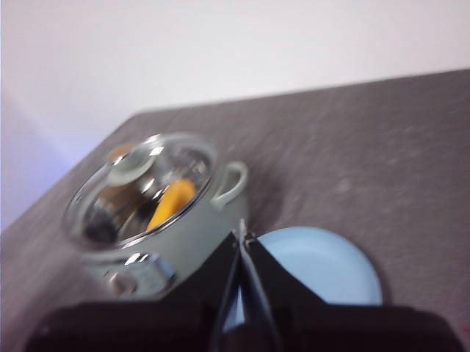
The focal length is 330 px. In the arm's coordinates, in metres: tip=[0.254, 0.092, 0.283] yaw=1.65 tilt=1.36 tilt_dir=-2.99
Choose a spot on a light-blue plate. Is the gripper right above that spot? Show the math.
Light-blue plate: pixel (319, 257)
Going straight down, the gripper lands: below the image
Error right in the image: about 0.028 m
Error up in the image: about 0.199 m
Image right, in the arm's axes = (cos(yaw), sin(yaw)) = (cos(1.65), sin(1.65)) = (-0.079, 0.997)
Image up, in the arm's axes = (-sin(yaw), cos(yaw)) = (-0.997, -0.079)
Move = error right * image right + error up * image up = 0.028 * (-0.079, 0.997) + 0.199 * (-0.997, -0.079) = (-0.201, 0.012) m
Target = tip + move = (0.254, 0.092) + (-0.201, 0.012) = (0.053, 0.104) m
Length of the move = sqrt((-0.201)^2 + 0.012^2) = 0.201 m
Lined up (within 0.02 m)? 0.201 >= 0.02, so no
